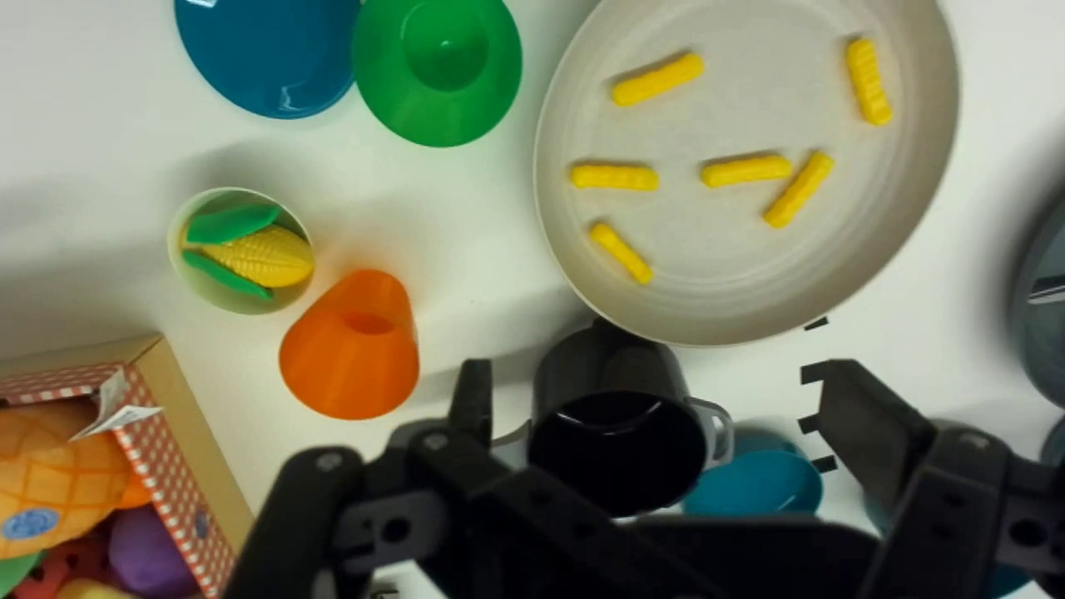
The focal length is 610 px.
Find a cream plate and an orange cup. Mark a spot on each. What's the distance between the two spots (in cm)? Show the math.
Cream plate: pixel (731, 265), depth ≈ 41.3 cm
Orange cup: pixel (349, 358), depth ≈ 34.0 cm
Offset across the image ≈ 24.3 cm
Depth offset = 41.3 − 34.0 = 7.3 cm
Total distance = √(offset across the image² + depth offset²) = √(24.3² + 7.3²) = 25.4 cm
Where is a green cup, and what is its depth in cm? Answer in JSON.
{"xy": [439, 84], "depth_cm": 28.3}
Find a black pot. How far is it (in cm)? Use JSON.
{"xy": [616, 365], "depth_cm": 38.0}
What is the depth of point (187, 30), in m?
0.325
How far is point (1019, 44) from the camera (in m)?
0.366
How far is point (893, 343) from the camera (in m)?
0.456
